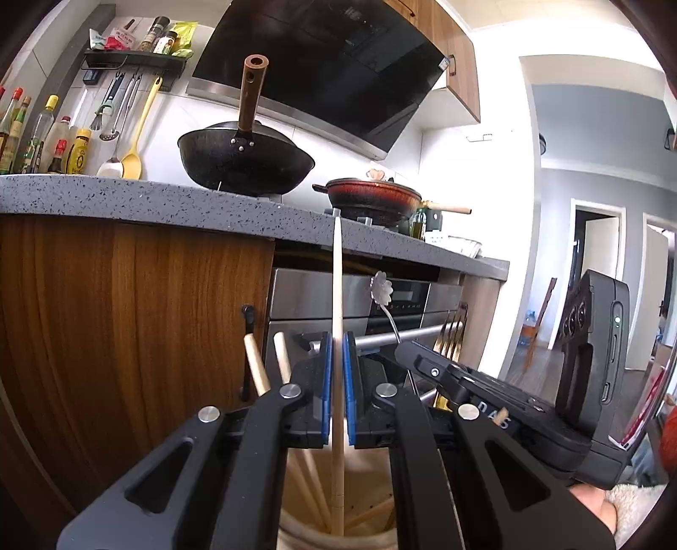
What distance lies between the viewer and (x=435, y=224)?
1.15 metres

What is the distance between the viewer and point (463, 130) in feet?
3.65

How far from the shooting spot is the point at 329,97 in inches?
32.21

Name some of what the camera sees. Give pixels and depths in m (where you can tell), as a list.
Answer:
- black wok (245, 157): 0.459 m
- pale wooden chopstick (337, 296)
- cream holder (296, 507)

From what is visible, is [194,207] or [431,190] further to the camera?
[431,190]

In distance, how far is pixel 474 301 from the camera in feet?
2.67

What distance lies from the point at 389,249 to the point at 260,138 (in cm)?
32.6

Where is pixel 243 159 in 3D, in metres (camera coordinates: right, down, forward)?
(-0.184, -0.237, 0.462)

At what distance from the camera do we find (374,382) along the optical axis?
3.42 inches

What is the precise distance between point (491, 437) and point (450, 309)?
70.9 centimetres

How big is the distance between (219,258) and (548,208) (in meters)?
3.93

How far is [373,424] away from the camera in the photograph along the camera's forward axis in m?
0.07

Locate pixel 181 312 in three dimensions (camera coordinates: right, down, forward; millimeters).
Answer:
(-191, 44, 282)

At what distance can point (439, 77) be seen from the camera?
84.8cm

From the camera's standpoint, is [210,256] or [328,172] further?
[328,172]

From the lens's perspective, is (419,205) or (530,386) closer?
(419,205)

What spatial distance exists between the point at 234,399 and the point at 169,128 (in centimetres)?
81.8

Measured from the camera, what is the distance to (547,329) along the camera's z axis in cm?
259.7
